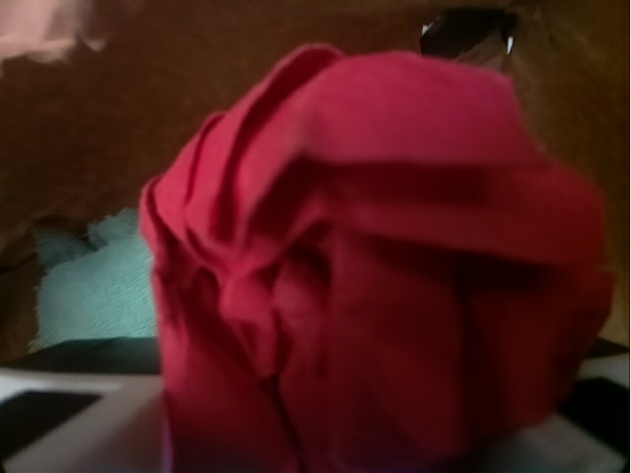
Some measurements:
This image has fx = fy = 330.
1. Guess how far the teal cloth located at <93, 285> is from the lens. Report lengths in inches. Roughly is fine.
5 inches from the camera.
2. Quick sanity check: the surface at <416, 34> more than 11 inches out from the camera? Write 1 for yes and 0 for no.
0
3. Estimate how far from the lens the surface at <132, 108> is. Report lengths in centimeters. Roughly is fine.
Around 13 centimeters.
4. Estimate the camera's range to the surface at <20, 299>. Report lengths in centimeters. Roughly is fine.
Approximately 16 centimeters.
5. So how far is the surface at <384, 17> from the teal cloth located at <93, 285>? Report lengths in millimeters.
Looks like 165 millimeters.
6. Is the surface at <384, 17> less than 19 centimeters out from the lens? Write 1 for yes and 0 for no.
1
